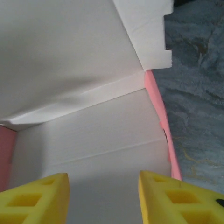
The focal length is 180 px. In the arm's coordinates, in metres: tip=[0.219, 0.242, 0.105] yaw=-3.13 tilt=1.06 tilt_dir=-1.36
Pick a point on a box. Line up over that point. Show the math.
Box: at (92, 135)
Going straight down, the gripper lands at: (137, 202)
Offset right in the picture: about -0.043 m
Offset up in the picture: about 0.073 m
Picture right, in the arm's axes = (cos(yaw), sin(yaw)) = (cos(-3.13), sin(-3.13)) = (-1.000, -0.012)
Picture up, in the arm's axes = (-sin(yaw), cos(yaw)) = (0.012, -1.000)
Move = offset right * picture right + offset up * picture up = -0.043 * (-1.000, -0.012) + 0.073 * (0.012, -1.000) = (0.044, -0.072) m
Goal = tip + move = (0.219, 0.242) + (0.044, -0.072) = (0.263, 0.170) m
Distance to move = sqrt(0.044^2 + (-0.072)^2) = 0.084 m
Already lined up (within 0.02 m)? 0.084 >= 0.02, so no
